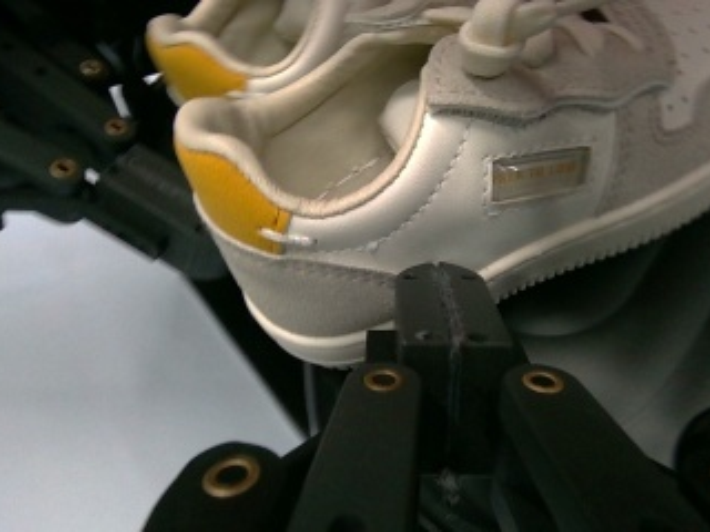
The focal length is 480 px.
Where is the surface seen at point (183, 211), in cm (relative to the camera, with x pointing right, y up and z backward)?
(-4.7, 1.5, -13.6)

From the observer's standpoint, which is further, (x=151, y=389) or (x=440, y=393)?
(x=151, y=389)

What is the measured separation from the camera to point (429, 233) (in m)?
0.109

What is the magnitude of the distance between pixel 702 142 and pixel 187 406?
0.803 ft

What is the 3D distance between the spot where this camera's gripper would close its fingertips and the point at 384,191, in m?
0.028

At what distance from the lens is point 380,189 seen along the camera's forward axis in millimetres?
115

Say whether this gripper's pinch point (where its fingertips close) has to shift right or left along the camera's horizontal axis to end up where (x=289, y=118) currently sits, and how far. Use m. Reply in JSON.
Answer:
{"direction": "left", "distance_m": 0.034}

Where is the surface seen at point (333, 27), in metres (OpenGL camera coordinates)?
(-0.005, 0.064, -0.129)

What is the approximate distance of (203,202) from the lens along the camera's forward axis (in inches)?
4.68

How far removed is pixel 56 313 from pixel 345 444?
0.295 metres

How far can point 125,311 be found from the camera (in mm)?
294

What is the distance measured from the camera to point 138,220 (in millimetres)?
136

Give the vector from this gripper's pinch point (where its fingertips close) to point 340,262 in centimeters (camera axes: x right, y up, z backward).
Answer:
(-2.0, 0.9, -1.1)

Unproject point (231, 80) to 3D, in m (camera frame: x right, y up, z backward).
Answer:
(-0.033, 0.050, -0.132)

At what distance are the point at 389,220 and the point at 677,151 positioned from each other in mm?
78

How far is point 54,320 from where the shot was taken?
0.958 feet

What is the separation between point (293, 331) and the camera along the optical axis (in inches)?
5.32

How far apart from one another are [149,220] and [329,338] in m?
0.060

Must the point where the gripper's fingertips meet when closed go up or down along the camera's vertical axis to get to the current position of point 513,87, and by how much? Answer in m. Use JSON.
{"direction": "up", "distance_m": 0.050}

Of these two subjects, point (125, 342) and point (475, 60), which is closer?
point (475, 60)

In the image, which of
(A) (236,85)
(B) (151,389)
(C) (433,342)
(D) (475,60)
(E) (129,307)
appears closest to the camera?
(C) (433,342)

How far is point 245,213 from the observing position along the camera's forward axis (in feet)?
0.372

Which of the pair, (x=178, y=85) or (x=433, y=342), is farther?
(x=178, y=85)

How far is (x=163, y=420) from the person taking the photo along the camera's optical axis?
9.79 inches

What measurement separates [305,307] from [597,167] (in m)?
0.084

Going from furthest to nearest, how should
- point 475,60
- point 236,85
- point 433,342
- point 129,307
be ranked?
point 129,307 > point 236,85 > point 475,60 > point 433,342

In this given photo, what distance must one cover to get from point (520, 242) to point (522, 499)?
7.8cm
